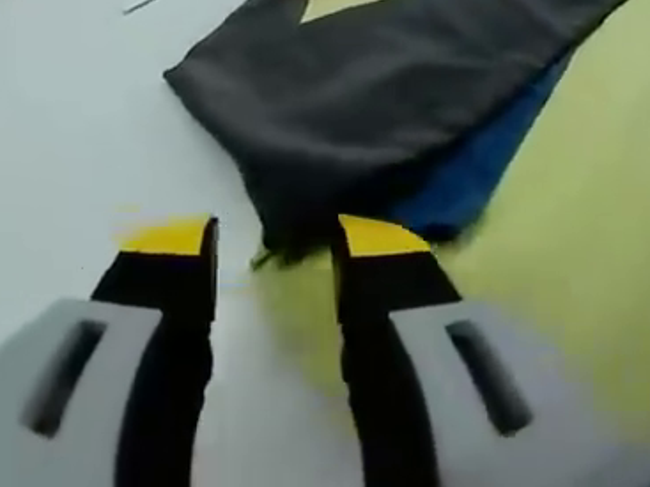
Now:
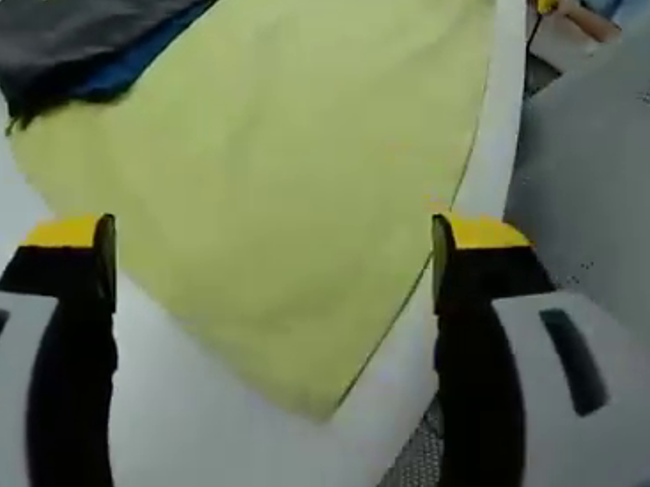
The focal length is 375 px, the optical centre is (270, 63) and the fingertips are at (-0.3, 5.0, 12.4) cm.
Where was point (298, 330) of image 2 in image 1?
out of view
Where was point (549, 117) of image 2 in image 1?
out of view
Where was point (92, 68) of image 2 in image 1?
[424, 170]
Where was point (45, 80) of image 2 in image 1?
[348, 196]
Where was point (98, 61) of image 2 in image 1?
[431, 158]
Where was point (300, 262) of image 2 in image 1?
out of view
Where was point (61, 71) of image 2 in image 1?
[377, 181]
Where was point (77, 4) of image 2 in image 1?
[361, 39]
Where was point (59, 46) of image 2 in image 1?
[350, 119]
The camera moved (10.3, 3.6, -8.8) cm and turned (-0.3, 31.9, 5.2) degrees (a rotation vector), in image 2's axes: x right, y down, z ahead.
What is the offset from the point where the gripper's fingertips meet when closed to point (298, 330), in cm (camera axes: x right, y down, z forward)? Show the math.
Same point in image 1: out of view, so can't triangulate
Depth by eye: about 13.2 cm
Right of the camera: about 1.2 cm
Down from the camera: about 11.6 cm
Offset = (right, down, depth) - fingertips = (1.2, 11.6, 13.2) - (-0.3, 5.0, 12.4) = (1.5, 6.6, 0.8) cm
Is that point where the fingertips would close? no
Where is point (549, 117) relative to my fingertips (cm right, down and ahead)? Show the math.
Same point in image 1: out of view, so can't triangulate
Depth by eye: about 21.0 cm
Right of the camera: about 19.9 cm
Down from the camera: about 3.9 cm
Offset = (right, down, depth) - fingertips = (19.9, 3.9, 21.0) - (-0.3, 5.0, 12.4) = (20.2, -1.1, 8.6) cm
Is that point where the fingertips would close? no
